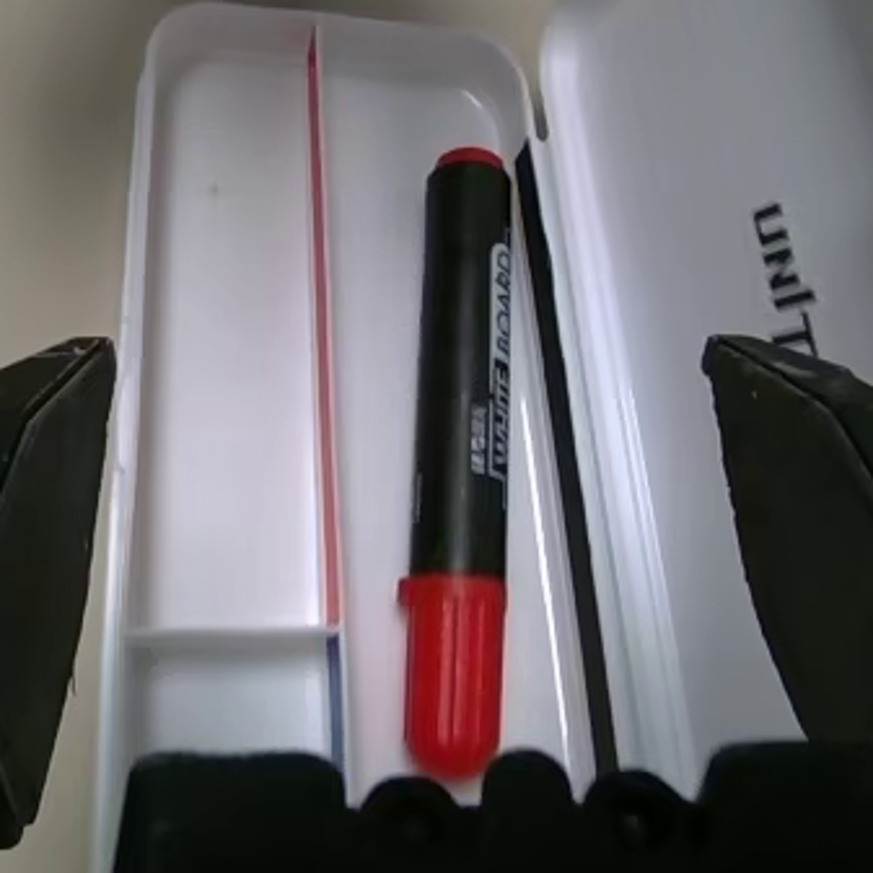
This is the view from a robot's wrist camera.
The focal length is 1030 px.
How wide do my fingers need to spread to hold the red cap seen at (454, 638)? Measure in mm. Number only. 16
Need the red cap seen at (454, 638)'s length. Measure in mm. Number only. 32
